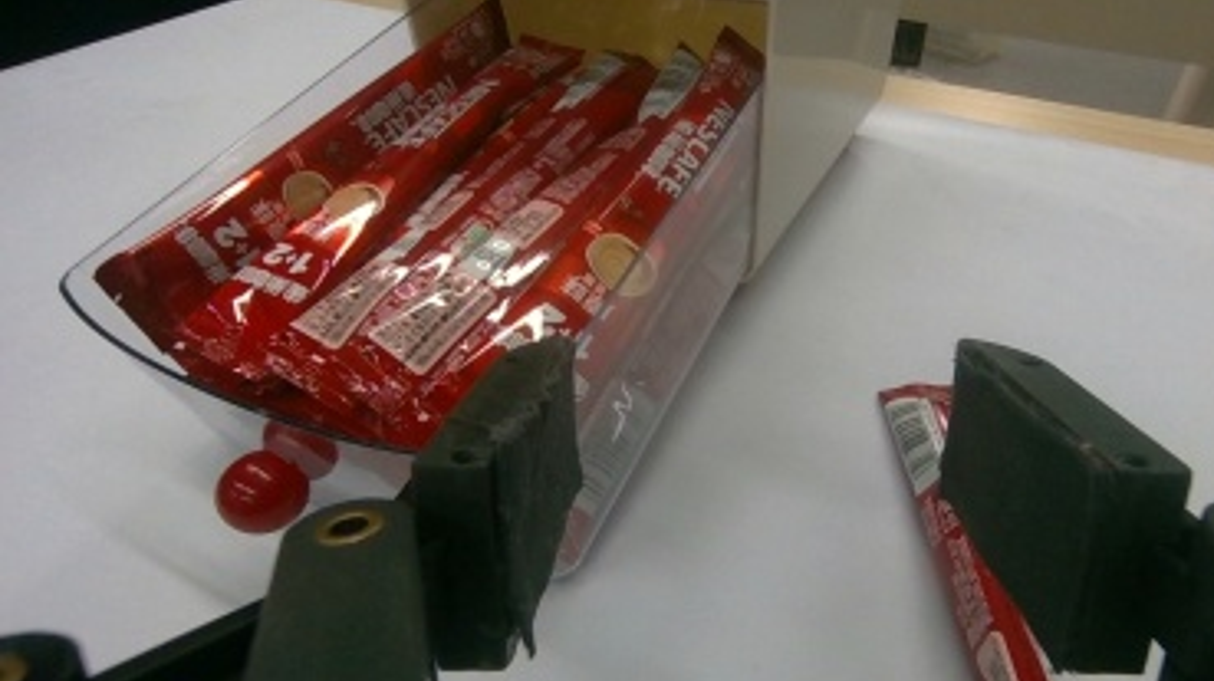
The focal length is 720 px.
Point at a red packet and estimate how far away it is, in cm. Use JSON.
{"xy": [162, 277], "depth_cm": 16.9}
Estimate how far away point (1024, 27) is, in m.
1.463
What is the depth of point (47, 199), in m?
0.300
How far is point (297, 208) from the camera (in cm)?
19.2
